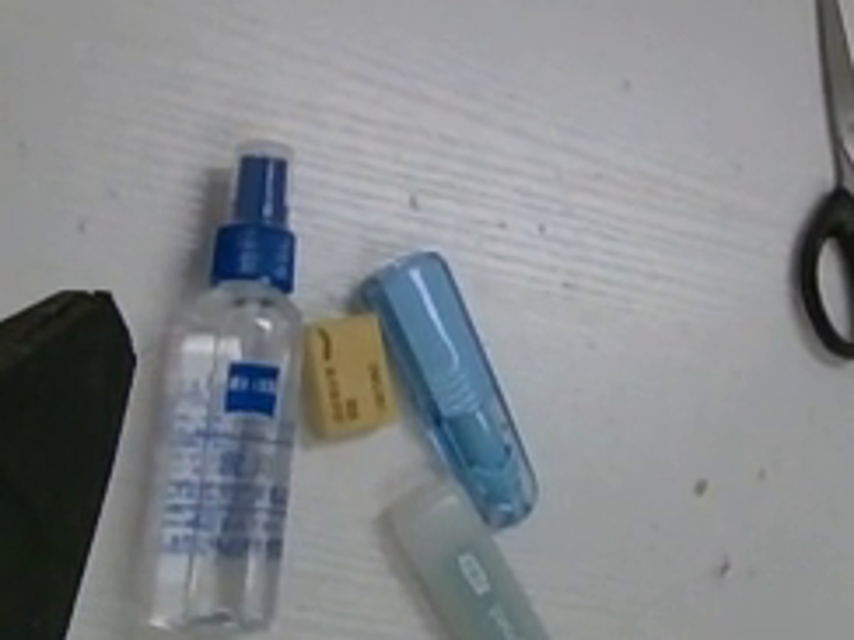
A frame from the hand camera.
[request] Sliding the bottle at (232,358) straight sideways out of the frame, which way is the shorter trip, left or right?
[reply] Left.
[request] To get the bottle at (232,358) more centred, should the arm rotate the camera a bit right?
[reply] No.
